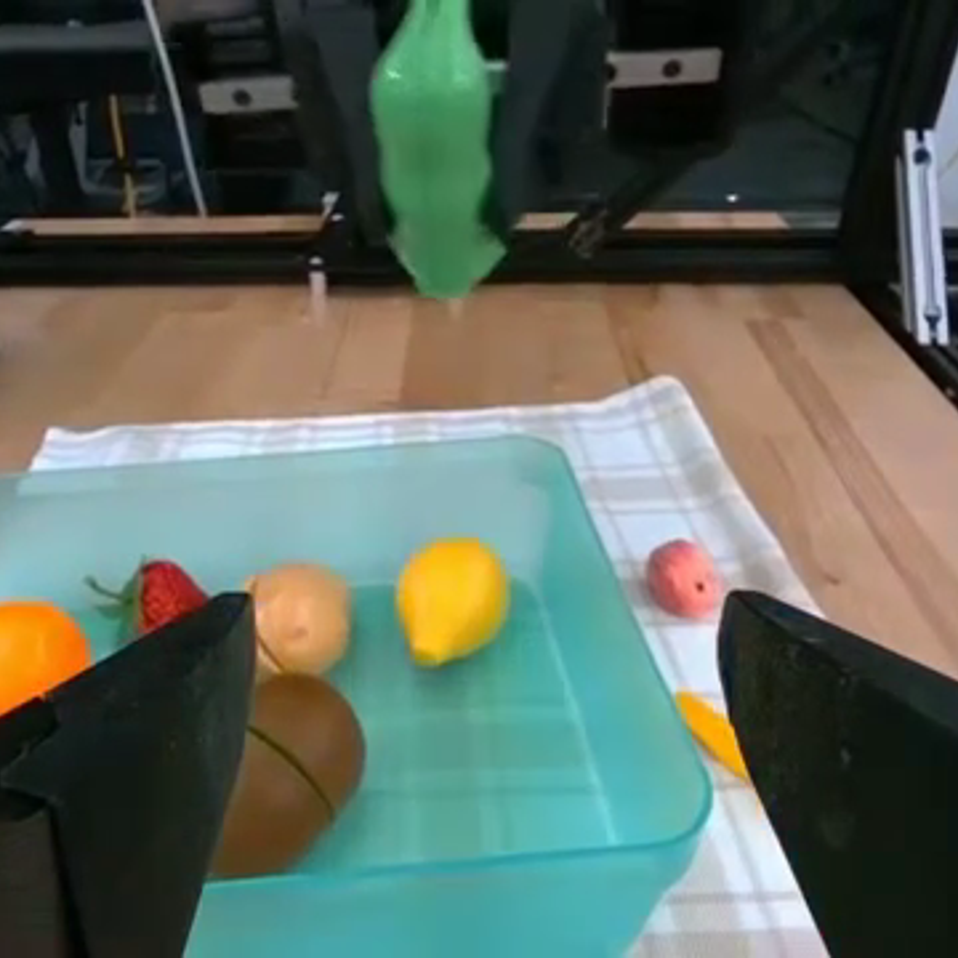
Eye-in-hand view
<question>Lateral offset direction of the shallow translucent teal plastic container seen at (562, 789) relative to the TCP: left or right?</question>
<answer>Right, that's it.</answer>
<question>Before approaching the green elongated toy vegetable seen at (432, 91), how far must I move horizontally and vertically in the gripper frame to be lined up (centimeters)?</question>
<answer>Move the gripper 0.3 cm left and 7.5 cm up.</answer>
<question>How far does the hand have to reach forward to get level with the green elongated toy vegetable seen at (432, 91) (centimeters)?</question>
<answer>It's 13.5 cm.</answer>
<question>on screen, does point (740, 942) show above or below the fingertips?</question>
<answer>In the frame, point (740, 942) is below the fingertips.</answer>
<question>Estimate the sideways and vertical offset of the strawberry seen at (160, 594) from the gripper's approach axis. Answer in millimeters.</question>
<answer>The in-plane displacement from the gripper axis to the strawberry seen at (160, 594) amounts to 106 mm left and 100 mm down.</answer>
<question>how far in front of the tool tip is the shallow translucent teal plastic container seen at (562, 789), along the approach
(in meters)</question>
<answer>Around 0.142 m to go.</answer>
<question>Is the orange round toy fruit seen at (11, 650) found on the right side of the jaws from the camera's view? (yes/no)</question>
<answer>no</answer>
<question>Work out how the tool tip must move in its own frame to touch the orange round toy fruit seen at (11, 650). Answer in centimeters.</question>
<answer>The hand-frame displacement from the fingertips to the orange round toy fruit seen at (11, 650) is 14.1 cm left, 9.4 cm down and 15.4 cm forward.</answer>
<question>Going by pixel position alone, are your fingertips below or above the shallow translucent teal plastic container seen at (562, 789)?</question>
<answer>In the shot, the fingertips are above the shallow translucent teal plastic container seen at (562, 789).</answer>
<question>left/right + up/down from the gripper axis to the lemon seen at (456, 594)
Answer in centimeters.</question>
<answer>Aligning the claw with the lemon seen at (456, 594) in the tool frame takes 0.9 cm right and 9.1 cm down.</answer>
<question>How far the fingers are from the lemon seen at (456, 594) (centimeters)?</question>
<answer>That's about 21.2 cm.</answer>
